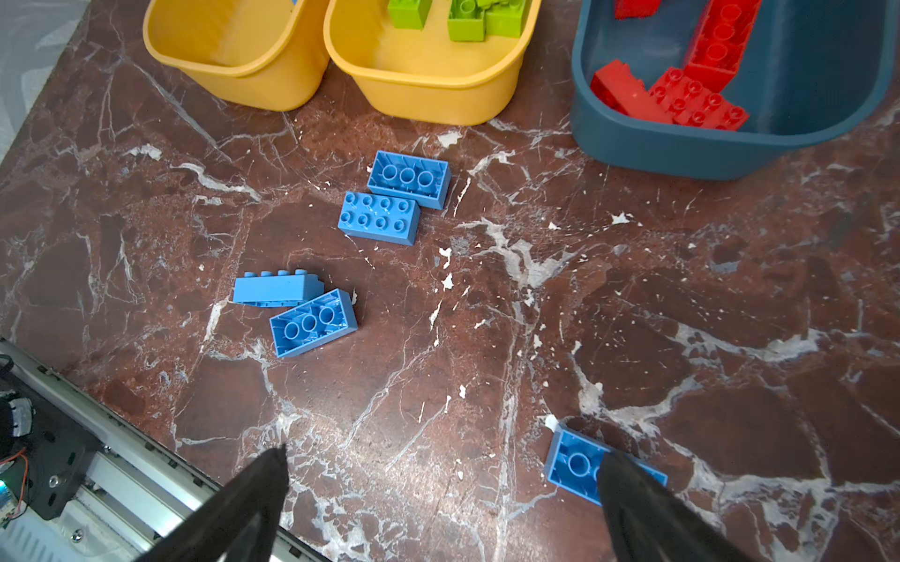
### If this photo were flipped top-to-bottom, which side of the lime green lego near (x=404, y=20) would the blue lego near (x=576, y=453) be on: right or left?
Right

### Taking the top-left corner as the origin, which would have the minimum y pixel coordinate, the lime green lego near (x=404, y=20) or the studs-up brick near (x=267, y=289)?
The lime green lego

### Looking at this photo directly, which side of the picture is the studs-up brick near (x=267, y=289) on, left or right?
Left

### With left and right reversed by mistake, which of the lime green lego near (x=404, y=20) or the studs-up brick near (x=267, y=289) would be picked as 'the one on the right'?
The studs-up brick

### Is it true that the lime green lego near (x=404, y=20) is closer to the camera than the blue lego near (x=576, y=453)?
No

